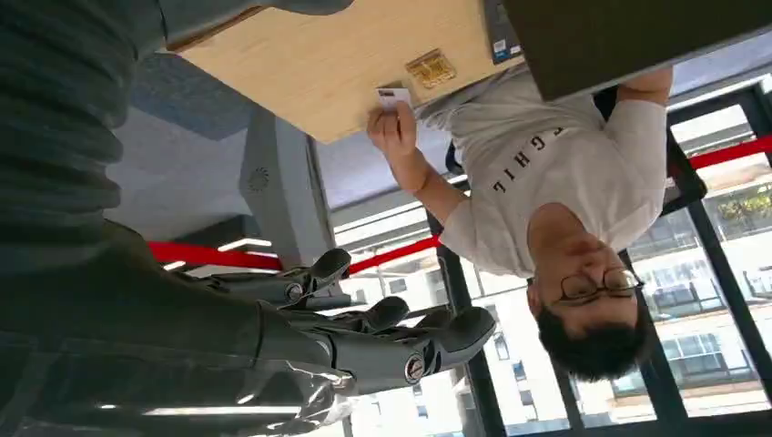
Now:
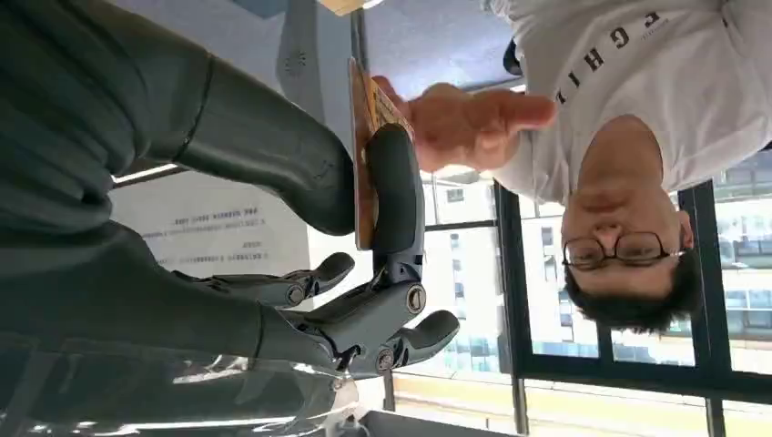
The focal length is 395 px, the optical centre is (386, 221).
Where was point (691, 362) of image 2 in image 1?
[651, 416]
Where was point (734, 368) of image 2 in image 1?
[689, 414]
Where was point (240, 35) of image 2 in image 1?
[190, 156]
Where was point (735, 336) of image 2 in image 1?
[680, 386]
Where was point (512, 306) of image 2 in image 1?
[477, 389]
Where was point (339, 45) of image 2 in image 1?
[296, 161]
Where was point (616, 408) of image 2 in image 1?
out of view
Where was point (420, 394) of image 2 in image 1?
out of view
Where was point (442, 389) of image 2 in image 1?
out of view
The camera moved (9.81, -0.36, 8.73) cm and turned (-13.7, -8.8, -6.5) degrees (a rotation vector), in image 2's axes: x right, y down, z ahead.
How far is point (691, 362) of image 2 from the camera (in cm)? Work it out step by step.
Match in image 1: (651, 416)
Lens distortion: small
With the camera's turn undone = (651, 416) rotated by (13.7, 8.8, 6.5) degrees = (697, 356)
Shift in x = 697 - 691 = 6 px, too small to triangulate
Depth by eye ≈ 304.2 cm
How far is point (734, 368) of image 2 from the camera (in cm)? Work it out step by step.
Match in image 1: (689, 414)
Lens distortion: small
With the camera's turn undone = (689, 414) rotated by (13.7, 8.8, 6.5) degrees = (740, 361)
Shift in y = 361 - 368 = -7 px, too small to triangulate
Depth by eye ≈ 288.2 cm
